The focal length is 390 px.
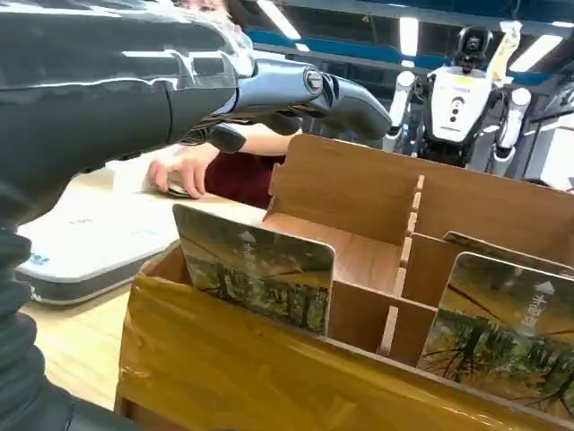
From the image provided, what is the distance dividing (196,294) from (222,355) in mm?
24

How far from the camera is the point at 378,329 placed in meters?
0.151

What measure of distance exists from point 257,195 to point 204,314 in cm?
75.2

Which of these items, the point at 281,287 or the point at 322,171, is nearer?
the point at 281,287

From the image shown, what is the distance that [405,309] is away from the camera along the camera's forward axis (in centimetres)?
14.6

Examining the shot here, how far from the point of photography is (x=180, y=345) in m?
0.144

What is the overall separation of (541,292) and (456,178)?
150 millimetres

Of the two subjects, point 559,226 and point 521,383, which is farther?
point 559,226

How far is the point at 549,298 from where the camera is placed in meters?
0.108

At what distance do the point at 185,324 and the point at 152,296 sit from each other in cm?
1.7

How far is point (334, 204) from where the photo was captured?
27.2cm

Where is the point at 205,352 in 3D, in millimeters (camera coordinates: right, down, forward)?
(-30, 50, 140)

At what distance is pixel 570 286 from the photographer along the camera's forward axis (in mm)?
105

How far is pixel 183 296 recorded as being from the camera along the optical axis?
0.468ft

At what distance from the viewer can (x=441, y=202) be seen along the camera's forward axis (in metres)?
0.251

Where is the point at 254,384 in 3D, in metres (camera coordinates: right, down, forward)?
(-0.012, 0.060, 0.135)

